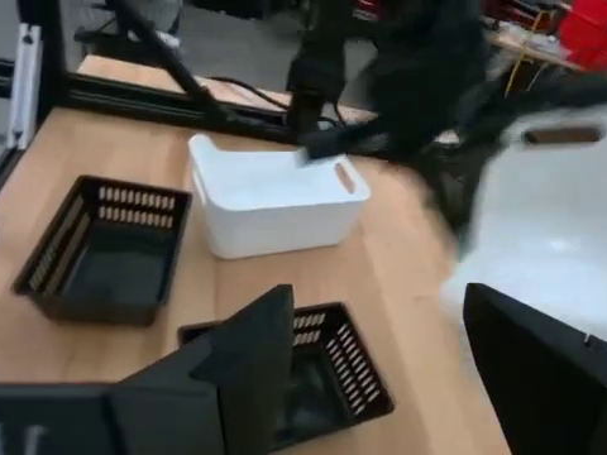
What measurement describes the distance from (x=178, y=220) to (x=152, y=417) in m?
0.439

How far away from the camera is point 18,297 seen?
1.246 ft

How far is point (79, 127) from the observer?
0.582 m

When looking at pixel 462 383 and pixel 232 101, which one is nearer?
pixel 462 383

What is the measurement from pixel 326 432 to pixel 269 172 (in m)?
0.338

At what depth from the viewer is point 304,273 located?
48.0cm

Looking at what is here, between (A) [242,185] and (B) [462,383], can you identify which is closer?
(B) [462,383]

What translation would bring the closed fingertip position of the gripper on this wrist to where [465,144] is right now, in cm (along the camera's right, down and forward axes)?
(7.2, -6.6, 11.8)

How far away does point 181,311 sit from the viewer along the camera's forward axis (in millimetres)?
406

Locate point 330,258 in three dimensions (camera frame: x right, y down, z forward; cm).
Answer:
(3.5, 3.9, 51.0)

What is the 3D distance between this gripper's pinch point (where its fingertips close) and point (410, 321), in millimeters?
381

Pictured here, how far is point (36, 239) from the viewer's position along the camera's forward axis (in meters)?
0.431

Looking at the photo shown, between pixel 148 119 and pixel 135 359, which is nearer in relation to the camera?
pixel 135 359

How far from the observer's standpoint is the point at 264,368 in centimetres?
7.9

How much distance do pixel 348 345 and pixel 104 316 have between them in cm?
21.4

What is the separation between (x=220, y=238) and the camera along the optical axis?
1.461ft

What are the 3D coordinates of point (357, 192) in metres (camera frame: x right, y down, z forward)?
(0.066, -0.042, 0.492)

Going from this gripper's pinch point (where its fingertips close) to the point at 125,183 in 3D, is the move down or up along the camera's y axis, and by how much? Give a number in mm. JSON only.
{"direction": "up", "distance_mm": 64}

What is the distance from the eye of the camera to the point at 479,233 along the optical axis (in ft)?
0.842

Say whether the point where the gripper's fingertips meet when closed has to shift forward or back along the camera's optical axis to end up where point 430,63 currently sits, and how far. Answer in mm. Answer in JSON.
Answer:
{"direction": "forward", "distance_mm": 74}

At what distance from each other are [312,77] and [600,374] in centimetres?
61.1

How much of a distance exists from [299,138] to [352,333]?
1.292 ft

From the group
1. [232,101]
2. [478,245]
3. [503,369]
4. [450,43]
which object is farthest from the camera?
[232,101]

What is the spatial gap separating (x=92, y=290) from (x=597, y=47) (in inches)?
121.67

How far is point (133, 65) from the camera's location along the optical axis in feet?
2.426

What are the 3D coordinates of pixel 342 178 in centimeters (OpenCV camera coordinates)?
(5.4, -6.6, 55.6)

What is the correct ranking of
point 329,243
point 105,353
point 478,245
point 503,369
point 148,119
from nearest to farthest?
point 503,369
point 478,245
point 105,353
point 329,243
point 148,119
